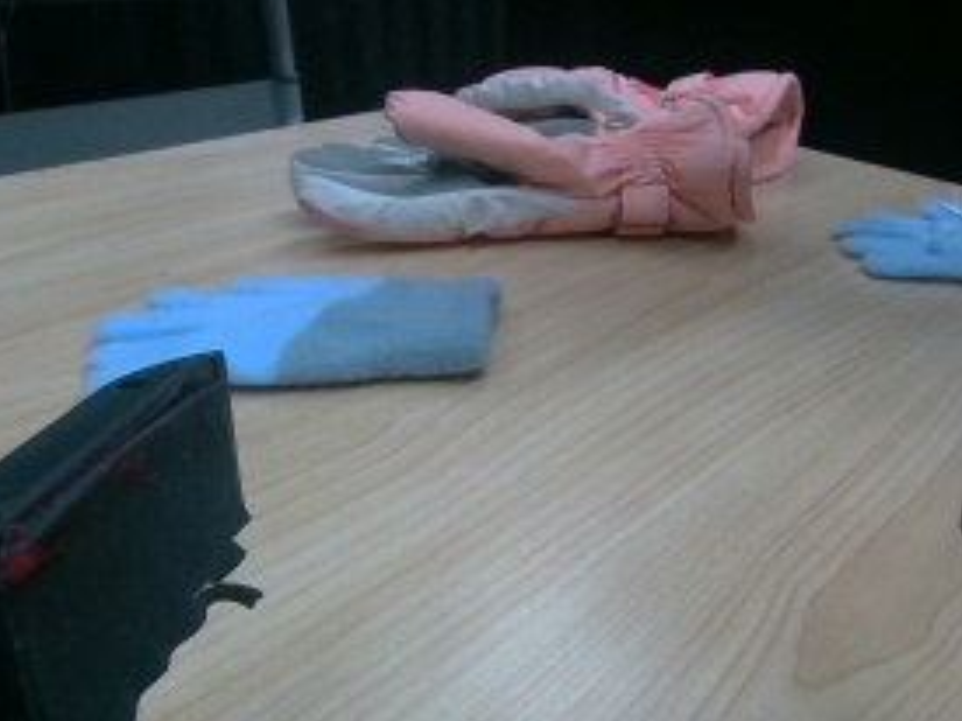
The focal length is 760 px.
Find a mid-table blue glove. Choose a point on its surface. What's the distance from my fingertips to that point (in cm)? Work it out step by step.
Where the fingertips would meet: pixel (600, 404), depth ≈ 11.2 cm
Mid-table blue glove: pixel (302, 330), depth ≈ 25.4 cm
Forward = object depth − fingertip depth = 25.4 − 11.2 = 14.2 cm
Right of the fingertips ≈ -8.6 cm
Down from the fingertips ≈ -1.6 cm
Total distance = √(forward² + right² + down²) = √(14.2² + (-8.6)² + (-1.6)²) = 16.7 cm
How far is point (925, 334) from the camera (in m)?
0.280
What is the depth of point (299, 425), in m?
0.223
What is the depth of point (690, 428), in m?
0.226
